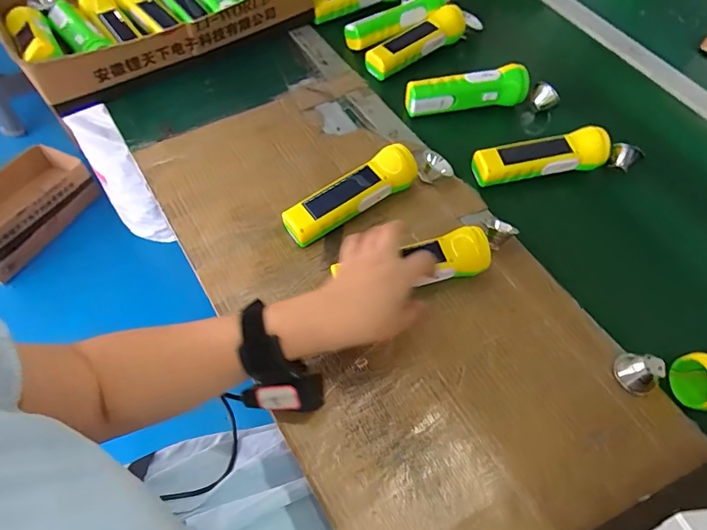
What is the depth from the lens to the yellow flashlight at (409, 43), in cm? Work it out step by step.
Opposite edges: (366, 68), (464, 16)
Real span parallel to the image plane ≈ 16.9 cm
Apparent span = √((464 − 366)² + (68 − 16)²) = 111 px
Focal length ≈ 440 px
Distance from the camera = focal length × real span / apparent span = 440 × 16.9 / 111 = 67.0 cm
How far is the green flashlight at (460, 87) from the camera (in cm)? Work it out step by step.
Opposite edges: (405, 97), (530, 83)
Real span parallel to the image plane ≈ 17.6 cm
Apparent span = √((530 − 405)² + (97 − 83)²) = 126 px
Distance from the camera = focal length × real span / apparent span = 440 × 17.6 / 126 = 61.5 cm
